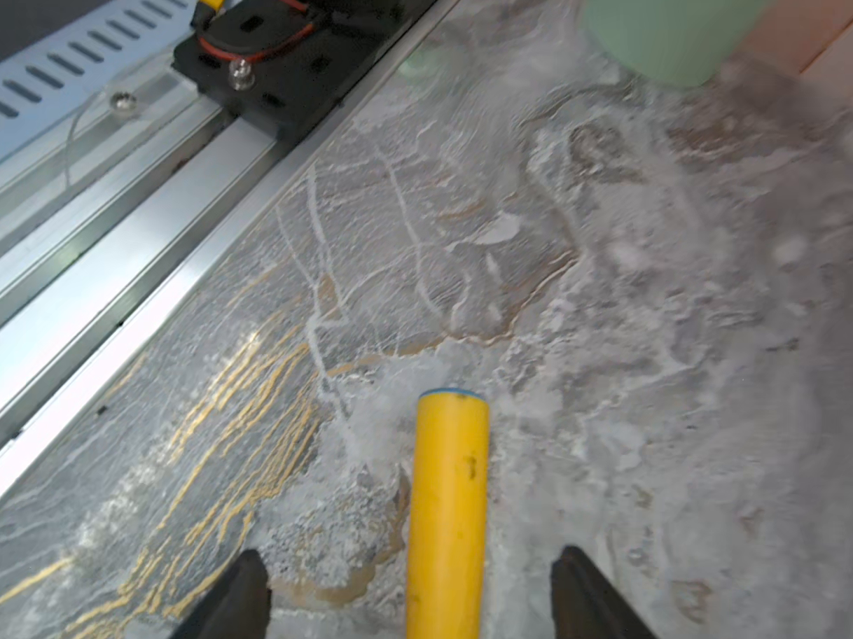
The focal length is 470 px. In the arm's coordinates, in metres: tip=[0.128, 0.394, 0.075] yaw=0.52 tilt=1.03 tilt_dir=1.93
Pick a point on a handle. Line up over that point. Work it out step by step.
Handle: pixel (448, 512)
Spot straight below the gripper: (365, 589)
Error right in the picture: about 0.019 m
Error up in the picture: about 0.018 m
Picture right, in the arm's axes = (cos(yaw), sin(yaw)) = (cos(0.52), sin(0.52)) = (0.868, 0.497)
Picture up, in the arm's axes = (-sin(yaw), cos(yaw)) = (-0.497, 0.868)
Move = error right * picture right + error up * picture up = 0.019 * (0.868, 0.497) + 0.018 * (-0.497, 0.868) = (0.008, 0.025) m
Goal = tip + move = (0.128, 0.394) + (0.008, 0.025) = (0.136, 0.419) m
Length of the move = sqrt(0.008^2 + 0.025^2) = 0.026 m
Lined up before moving (within 0.02 m)? 0.026 >= 0.02, so no
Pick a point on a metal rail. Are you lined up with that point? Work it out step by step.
Metal rail: pixel (60, 302)
Spot straight below the gripper: (365, 589)
Error right in the picture: about -0.115 m
Error up in the picture: about 0.082 m
Picture right, in the arm's axes = (cos(yaw), sin(yaw)) = (cos(0.52), sin(0.52)) = (0.868, 0.497)
Picture up, in the arm's axes = (-sin(yaw), cos(yaw)) = (-0.497, 0.868)
Move = error right * picture right + error up * picture up = -0.115 * (0.868, 0.497) + 0.082 * (-0.497, 0.868) = (-0.141, 0.014) m
Goal = tip + move = (0.128, 0.394) + (-0.141, 0.014) = (-0.013, 0.408) m
Length of the move = sqrt((-0.141)^2 + 0.014^2) = 0.142 m
Lined up (within 0.02 m)? 0.142 >= 0.02, so no
